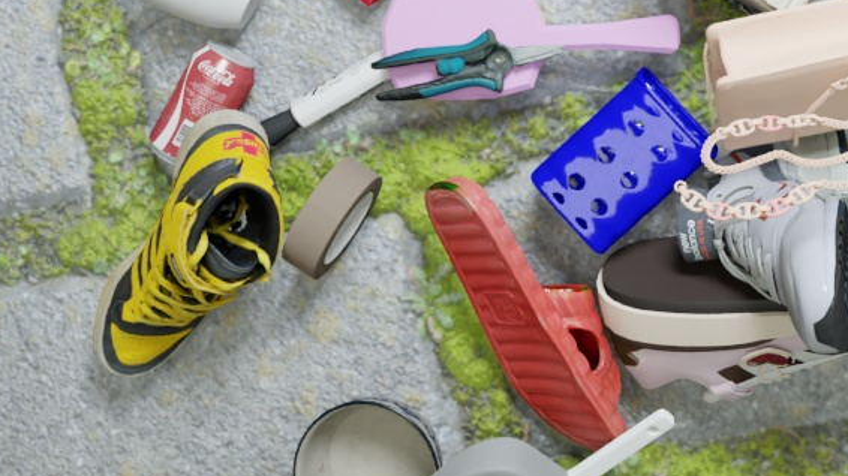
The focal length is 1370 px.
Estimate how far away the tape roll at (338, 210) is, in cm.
106.0
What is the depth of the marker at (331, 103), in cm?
109.6
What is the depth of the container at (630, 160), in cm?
103.0
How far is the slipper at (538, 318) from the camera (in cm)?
103.5
